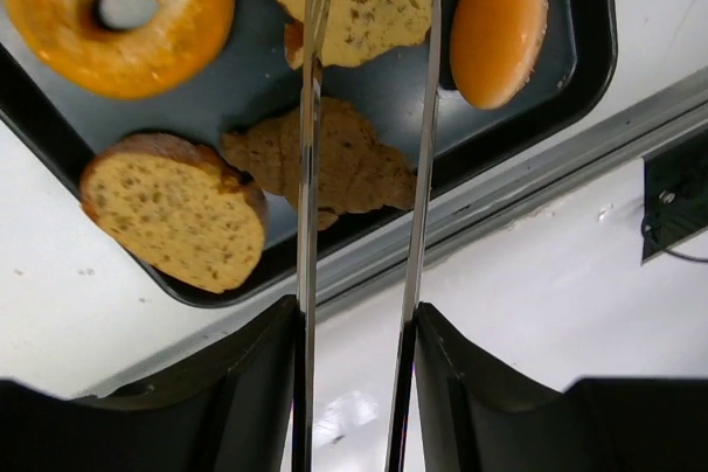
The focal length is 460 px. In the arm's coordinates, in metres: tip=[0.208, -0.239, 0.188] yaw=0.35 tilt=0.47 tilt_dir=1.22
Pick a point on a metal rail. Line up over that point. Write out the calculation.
Metal rail: pixel (561, 146)
Going straight down, the gripper lands at: (292, 170)
Error right in the picture ≈ 0.217 m
Error up in the picture ≈ -0.018 m (measured in the arm's xy plane; from this camera angle, the point appears above the landing spot)
Picture right, in the arm's axes = (cos(yaw), sin(yaw)) = (cos(0.35), sin(0.35)) = (0.939, 0.343)
Picture up, in the arm's axes = (-sin(yaw), cos(yaw)) = (-0.343, 0.939)
Move = error right · picture right + error up · picture up = 0.217 · (0.939, 0.343) + (-0.018) · (-0.343, 0.939) = (0.210, 0.058) m
Target = tip + move = (0.208, -0.239) + (0.210, 0.058) = (0.418, -0.181) m
Distance to move = √(0.210² + 0.058²) = 0.218 m
Lined up before moving (within 0.02 m)? 0.218 ≥ 0.02, so no
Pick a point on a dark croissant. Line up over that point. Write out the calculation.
Dark croissant: pixel (327, 164)
Going straight down, the gripper lands at: (292, 170)
Error right in the picture ≈ 0.019 m
Error up in the picture ≈ 0.005 m
Picture right, in the arm's axes = (cos(yaw), sin(yaw)) = (cos(0.35), sin(0.35)) = (0.939, 0.343)
Picture up, in the arm's axes = (-sin(yaw), cos(yaw)) = (-0.343, 0.939)
Move = error right · picture right + error up · picture up = 0.019 · (0.939, 0.343) + 0.005 · (-0.343, 0.939) = (0.016, 0.011) m
Target = tip + move = (0.208, -0.239) + (0.016, 0.011) = (0.224, -0.228) m
Distance to move = √(0.016² + 0.011²) = 0.019 m
Lined up before moving (within 0.02 m)? 0.019 < 0.02, so yes
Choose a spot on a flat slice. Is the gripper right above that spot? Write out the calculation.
Flat slice: pixel (362, 12)
Going straight down, the gripper lands at: (292, 170)
Error right in the picture ≈ 0.048 m
Error up in the picture ≈ 0.078 m
Picture right, in the arm's axes = (cos(yaw), sin(yaw)) = (cos(0.35), sin(0.35)) = (0.939, 0.343)
Picture up, in the arm's axes = (-sin(yaw), cos(yaw)) = (-0.343, 0.939)
Move = error right · picture right + error up · picture up = 0.048 · (0.939, 0.343) + 0.078 · (-0.343, 0.939) = (0.018, 0.090) m
Target = tip + move = (0.208, -0.239) + (0.018, 0.090) = (0.226, -0.149) m
Distance to move = √(0.018² + 0.090²) = 0.092 m
Lined up (within 0.02 m)? 0.092 ≥ 0.02, so no
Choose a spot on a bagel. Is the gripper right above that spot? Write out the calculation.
Bagel: pixel (117, 18)
Going straight down, the gripper lands at: (292, 170)
Error right in the picture ≈ -0.077 m
Error up in the picture ≈ 0.077 m
Picture right, in the arm's axes = (cos(yaw), sin(yaw)) = (cos(0.35), sin(0.35)) = (0.939, 0.343)
Picture up, in the arm's axes = (-sin(yaw), cos(yaw)) = (-0.343, 0.939)
Move = error right · picture right + error up · picture up = -0.077 · (0.939, 0.343) + 0.077 · (-0.343, 0.939) = (-0.099, 0.046) m
Target = tip + move = (0.208, -0.239) + (-0.099, 0.046) = (0.109, -0.193) m
Distance to move = √((-0.099)² + 0.046²) = 0.109 m
Lined up (within 0.02 m)? 0.109 ≥ 0.02, so no
